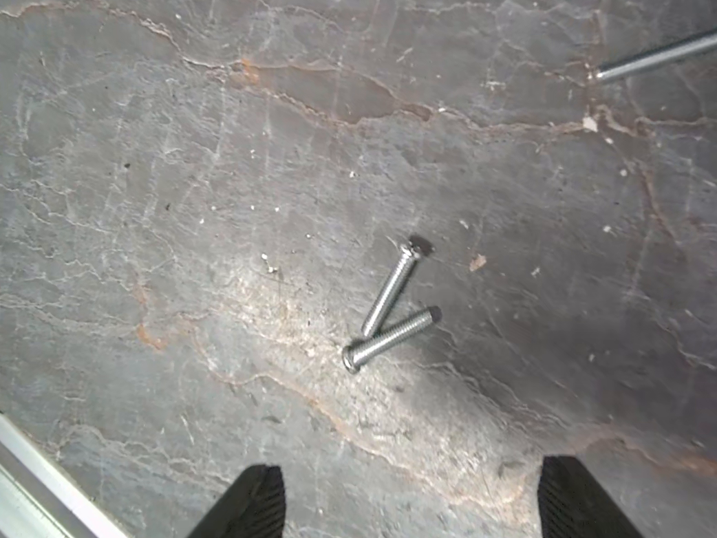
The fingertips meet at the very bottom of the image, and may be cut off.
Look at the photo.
(1) Side offset from my fingertips to the lone screw at (676, 49)? Answer in millimeters. Format: JSON Use signs: + is right.
Solution: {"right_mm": 78}
(2) Looking at the wrist camera feed, what's the up/down separation between the lone screw at (676, 49) and the gripper's pointing line? Answer in millimeters. Format: JSON Positive means down.
Solution: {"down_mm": -73}
(3) From the fingertips, how far forward (along the gripper axis) is the lone screw at (676, 49)? Answer in millimeters. Format: JSON
Solution: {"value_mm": 85}
